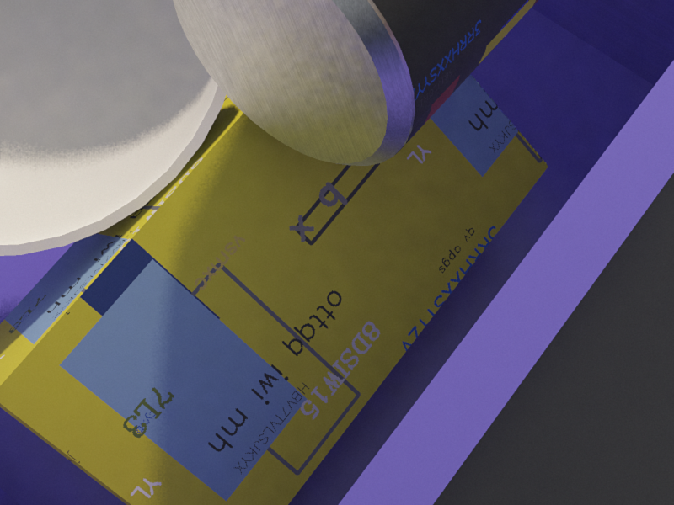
Operator: closer one? the point at <130, 99> / the point at <5, 299>
Reply in plain English.
Robot: The point at <130, 99>, I think.
Operator: Of the point at <18, 477> and the point at <283, 499>, which one is farther from the camera? Reply in plain English.
Robot: The point at <18, 477>, I'd say.
Operator: How far away does the point at <548, 109> sit from the point where this was shot? Reply in plain English.
Robot: Looks like 392mm.
Operator: What's the camera depth reading for the point at <633, 36>? Reply in plain English.
Robot: The point at <633, 36> sits about 379mm away.
